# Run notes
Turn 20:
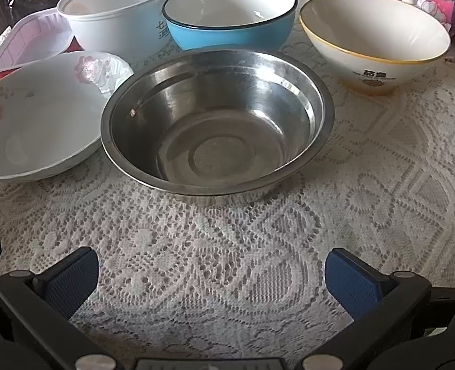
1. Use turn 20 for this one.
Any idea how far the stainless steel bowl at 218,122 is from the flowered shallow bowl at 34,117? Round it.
Roughly 8 inches.
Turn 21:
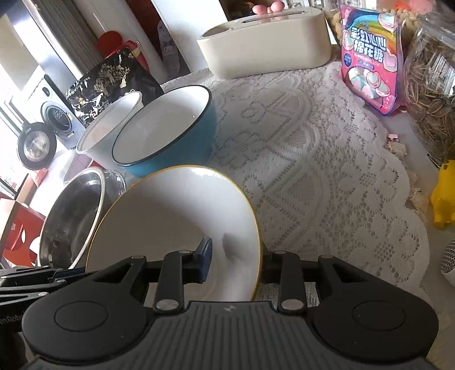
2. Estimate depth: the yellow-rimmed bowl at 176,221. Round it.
Somewhere near 6 inches.
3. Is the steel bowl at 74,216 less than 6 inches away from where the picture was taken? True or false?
false
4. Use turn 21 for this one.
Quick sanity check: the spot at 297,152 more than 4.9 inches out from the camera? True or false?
true
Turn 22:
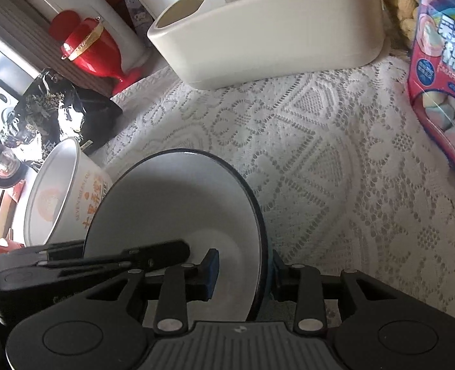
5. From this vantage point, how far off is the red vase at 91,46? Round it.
That's 38 inches.
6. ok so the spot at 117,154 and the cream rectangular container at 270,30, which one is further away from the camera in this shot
The spot at 117,154, it's more distant.
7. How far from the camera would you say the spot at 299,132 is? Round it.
That's 8 inches.
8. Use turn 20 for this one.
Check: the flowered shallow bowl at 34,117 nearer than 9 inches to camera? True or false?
false
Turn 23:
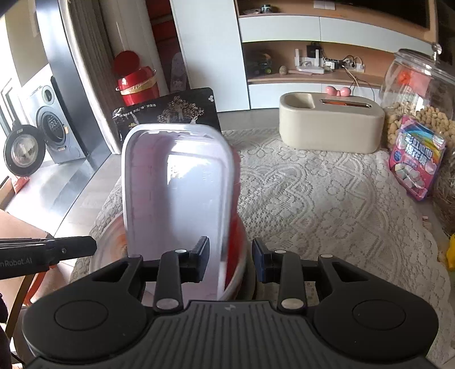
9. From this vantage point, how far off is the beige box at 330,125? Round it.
About 15 inches.
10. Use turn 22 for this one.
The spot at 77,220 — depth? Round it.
Its depth is about 8 inches.
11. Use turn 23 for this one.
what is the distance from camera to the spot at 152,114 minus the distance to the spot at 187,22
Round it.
My estimate is -29 inches.
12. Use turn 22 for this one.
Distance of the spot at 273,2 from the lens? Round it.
The depth is 6 inches.
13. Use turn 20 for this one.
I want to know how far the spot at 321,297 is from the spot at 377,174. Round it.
Best guess: 5 inches.
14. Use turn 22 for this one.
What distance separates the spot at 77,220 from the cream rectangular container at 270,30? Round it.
About 10 inches apart.
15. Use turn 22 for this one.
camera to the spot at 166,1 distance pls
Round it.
Roughly 43 inches.
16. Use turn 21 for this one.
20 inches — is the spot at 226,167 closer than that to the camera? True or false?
true
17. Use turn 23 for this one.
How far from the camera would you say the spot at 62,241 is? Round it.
Somewhere near 5 inches.
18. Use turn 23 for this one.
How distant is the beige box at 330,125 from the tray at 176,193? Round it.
About 14 inches.
